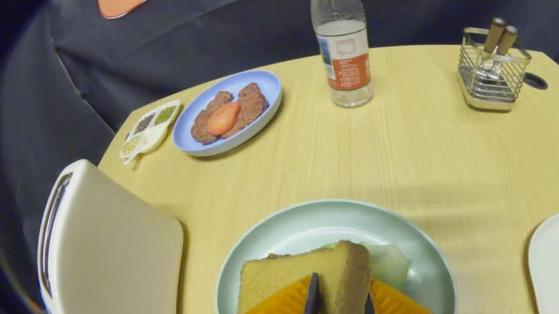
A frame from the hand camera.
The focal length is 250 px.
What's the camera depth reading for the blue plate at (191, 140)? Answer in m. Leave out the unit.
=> 0.398
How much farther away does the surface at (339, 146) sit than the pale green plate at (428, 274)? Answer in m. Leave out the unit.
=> 0.149
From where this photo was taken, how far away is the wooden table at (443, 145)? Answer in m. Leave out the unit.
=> 0.236
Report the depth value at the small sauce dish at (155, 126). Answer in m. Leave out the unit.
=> 0.486
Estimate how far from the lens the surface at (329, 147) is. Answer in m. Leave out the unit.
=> 0.296
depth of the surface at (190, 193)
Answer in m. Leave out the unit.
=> 0.331
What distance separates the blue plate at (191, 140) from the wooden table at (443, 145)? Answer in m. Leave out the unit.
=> 0.373
